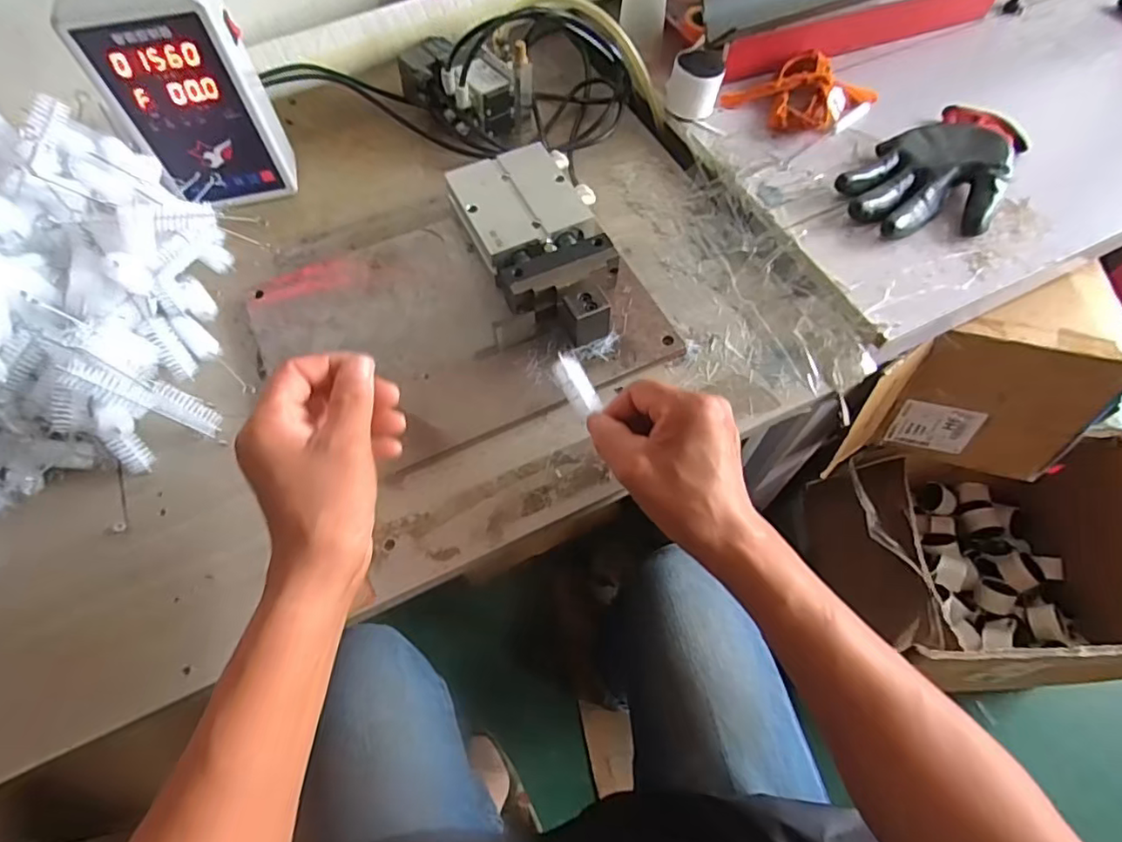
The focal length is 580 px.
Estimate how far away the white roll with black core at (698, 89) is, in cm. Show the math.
Edge pixels: (698, 47), (698, 122)
Actual size ~ 7.4 cm
Apparent size = 122 - 47 = 75 px
Depth = focal length * actual size / apparent size = 580 * 7.4 / 75 = 57.2 cm
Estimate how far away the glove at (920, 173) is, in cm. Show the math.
Edge pixels: (856, 222), (1023, 133)
Actual size ~ 17.4 cm
Apparent size = sqrt((1023 - 856)**2 + (222 - 133)**2) = 189 px
Depth = focal length * actual size / apparent size = 580 * 17.4 / 189 = 53.4 cm
